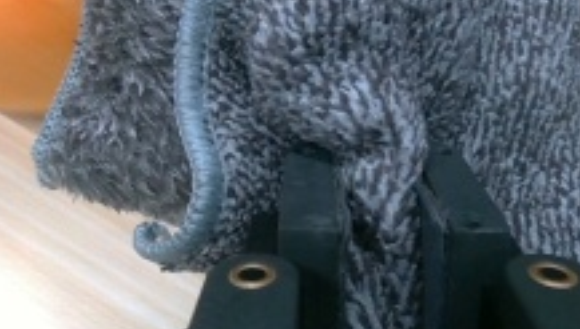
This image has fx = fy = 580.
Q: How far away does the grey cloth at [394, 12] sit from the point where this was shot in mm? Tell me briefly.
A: Its depth is about 89 mm.
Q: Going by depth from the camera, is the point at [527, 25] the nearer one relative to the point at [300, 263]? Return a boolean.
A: false
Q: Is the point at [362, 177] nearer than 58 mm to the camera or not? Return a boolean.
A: false
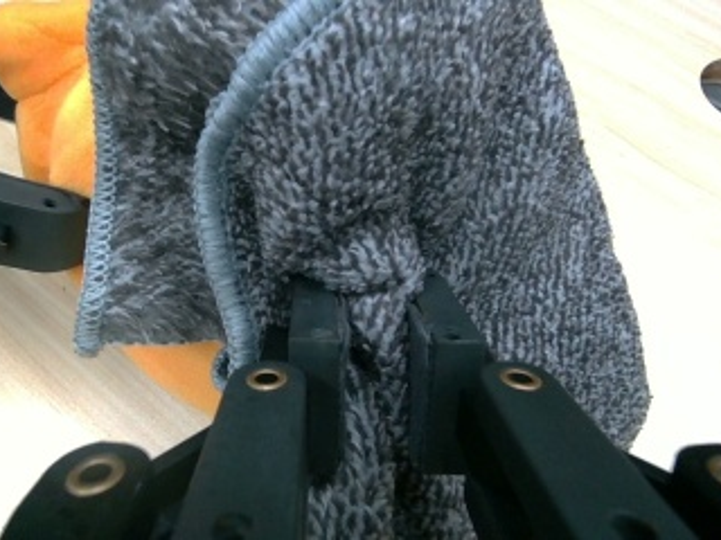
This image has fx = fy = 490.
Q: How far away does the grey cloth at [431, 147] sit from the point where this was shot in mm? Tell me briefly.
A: Its depth is about 87 mm.
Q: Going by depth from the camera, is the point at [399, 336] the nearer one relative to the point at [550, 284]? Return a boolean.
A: true
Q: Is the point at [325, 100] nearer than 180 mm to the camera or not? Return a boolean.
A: true
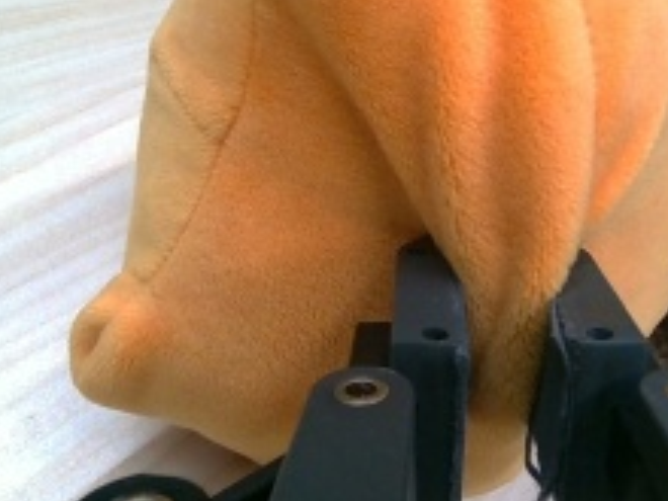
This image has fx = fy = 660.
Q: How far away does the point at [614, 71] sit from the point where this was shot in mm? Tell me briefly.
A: Its depth is about 88 mm.
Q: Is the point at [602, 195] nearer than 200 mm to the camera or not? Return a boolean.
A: true
